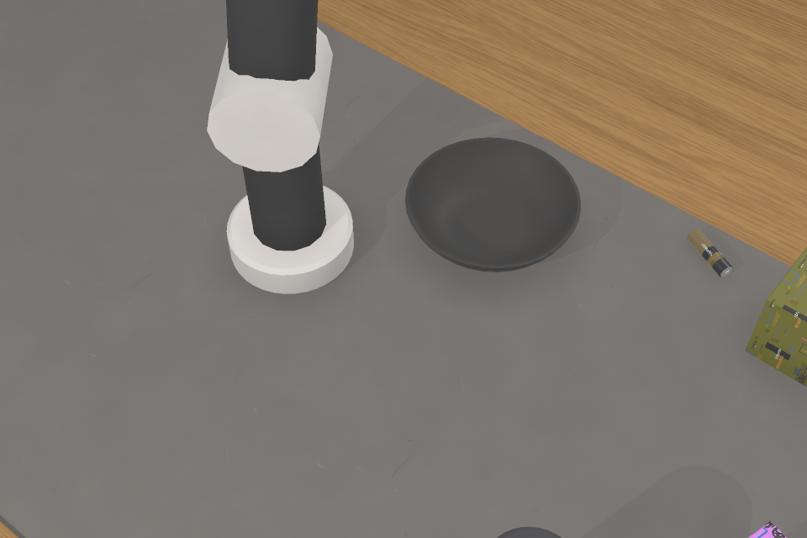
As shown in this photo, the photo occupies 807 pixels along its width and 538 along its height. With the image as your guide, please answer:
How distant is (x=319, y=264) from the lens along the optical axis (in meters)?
0.961

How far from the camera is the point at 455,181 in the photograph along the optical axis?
3.438 feet

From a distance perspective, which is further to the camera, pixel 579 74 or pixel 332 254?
pixel 579 74

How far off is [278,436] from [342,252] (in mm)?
178

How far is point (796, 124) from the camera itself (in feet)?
7.026

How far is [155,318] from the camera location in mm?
967

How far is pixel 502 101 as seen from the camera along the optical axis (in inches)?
86.13

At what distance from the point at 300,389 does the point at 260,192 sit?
0.168m

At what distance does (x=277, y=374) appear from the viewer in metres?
0.929

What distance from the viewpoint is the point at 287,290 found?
97.4cm

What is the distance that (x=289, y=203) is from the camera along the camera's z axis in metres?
0.920

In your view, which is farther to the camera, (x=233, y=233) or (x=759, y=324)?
(x=233, y=233)

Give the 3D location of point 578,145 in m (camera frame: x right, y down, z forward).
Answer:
(0.336, -0.236, 2.109)

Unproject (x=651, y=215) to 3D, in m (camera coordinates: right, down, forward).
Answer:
(0.234, -0.050, 1.038)

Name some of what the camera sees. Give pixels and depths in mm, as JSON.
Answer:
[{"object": "bowl", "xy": [493, 203], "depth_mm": 1043}]

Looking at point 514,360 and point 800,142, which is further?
point 800,142

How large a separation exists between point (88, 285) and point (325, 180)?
0.800ft

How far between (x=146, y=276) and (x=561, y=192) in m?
0.388
